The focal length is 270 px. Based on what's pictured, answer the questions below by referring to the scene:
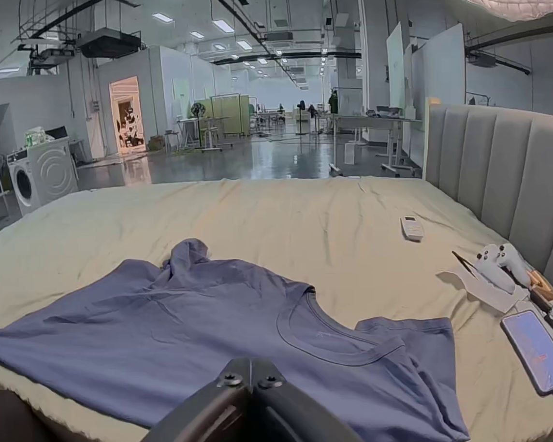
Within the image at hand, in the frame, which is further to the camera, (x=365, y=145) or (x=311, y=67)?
(x=311, y=67)

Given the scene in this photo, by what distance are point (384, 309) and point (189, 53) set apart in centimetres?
875.3

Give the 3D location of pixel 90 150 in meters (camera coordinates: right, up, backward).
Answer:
(-5.424, 2.196, -6.707)

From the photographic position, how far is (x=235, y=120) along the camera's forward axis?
7.12 m

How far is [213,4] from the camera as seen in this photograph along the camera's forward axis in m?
6.08

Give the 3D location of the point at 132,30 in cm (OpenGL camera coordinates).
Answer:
(-403.8, 575.3, -607.9)

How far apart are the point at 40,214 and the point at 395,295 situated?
1491mm

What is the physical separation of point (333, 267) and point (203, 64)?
8419 millimetres

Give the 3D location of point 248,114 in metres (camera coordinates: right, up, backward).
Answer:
(-0.707, 2.877, -7.051)

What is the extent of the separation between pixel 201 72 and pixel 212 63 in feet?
1.33

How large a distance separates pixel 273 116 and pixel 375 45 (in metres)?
3.23

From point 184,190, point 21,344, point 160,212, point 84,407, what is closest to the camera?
point 84,407

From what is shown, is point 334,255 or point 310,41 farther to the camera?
point 310,41

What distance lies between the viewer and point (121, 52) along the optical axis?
604.4 centimetres

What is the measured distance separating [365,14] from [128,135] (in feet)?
23.47

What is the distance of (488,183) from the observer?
0.67m

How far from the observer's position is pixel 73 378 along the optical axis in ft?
0.85

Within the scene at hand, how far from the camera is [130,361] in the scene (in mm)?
310

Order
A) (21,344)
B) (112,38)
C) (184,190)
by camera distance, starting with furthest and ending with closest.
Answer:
(112,38), (184,190), (21,344)

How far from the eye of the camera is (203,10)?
6195 mm

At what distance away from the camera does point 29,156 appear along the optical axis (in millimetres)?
1934

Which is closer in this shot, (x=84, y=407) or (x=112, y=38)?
(x=84, y=407)

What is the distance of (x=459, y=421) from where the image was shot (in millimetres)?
206
